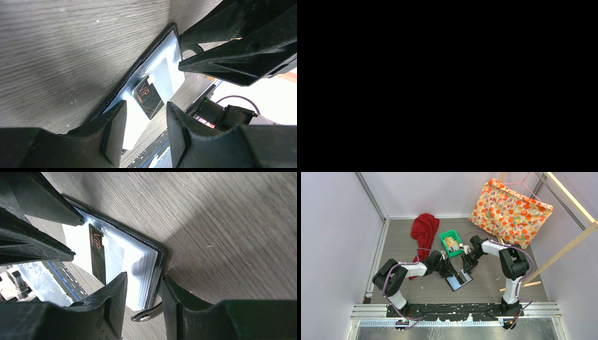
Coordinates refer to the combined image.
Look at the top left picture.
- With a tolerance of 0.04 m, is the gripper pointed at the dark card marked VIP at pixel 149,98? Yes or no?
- yes
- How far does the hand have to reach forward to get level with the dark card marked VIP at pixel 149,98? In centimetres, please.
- Looks like 2.1 cm.
